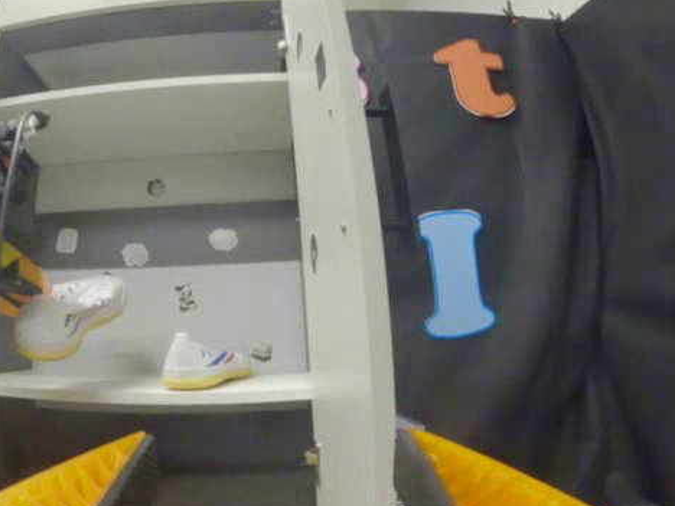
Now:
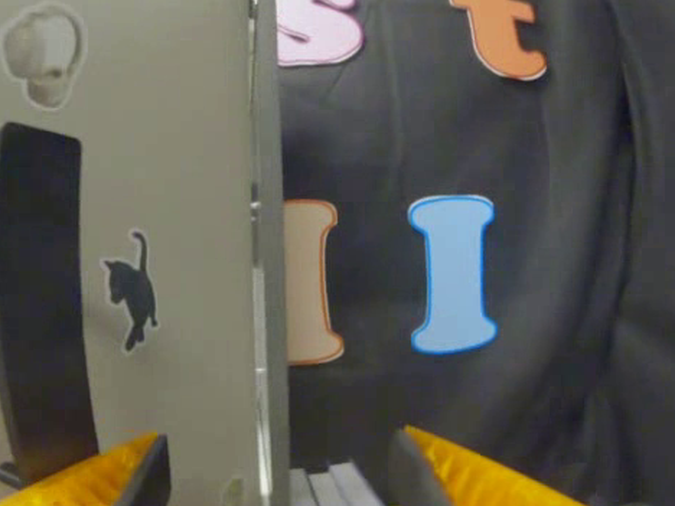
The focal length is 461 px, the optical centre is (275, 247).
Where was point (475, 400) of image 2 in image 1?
[485, 378]
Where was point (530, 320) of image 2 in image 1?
[523, 308]
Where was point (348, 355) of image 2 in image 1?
hidden
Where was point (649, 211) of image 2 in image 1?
[614, 211]
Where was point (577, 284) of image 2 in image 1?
[559, 276]
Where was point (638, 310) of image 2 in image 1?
[617, 296]
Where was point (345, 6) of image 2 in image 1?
[353, 69]
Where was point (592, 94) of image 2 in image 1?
[556, 123]
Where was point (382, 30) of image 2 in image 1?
[383, 86]
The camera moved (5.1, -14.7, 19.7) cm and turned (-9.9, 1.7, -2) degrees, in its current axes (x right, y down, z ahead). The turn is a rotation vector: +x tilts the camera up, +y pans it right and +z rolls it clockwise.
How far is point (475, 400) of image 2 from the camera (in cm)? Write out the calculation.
In image 1: (485, 378)
Lens distortion: too large to triangulate
Depth ≈ 78.5 cm
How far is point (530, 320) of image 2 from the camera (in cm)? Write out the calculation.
In image 1: (523, 308)
Lens distortion: too large to triangulate
Depth ≈ 77.2 cm
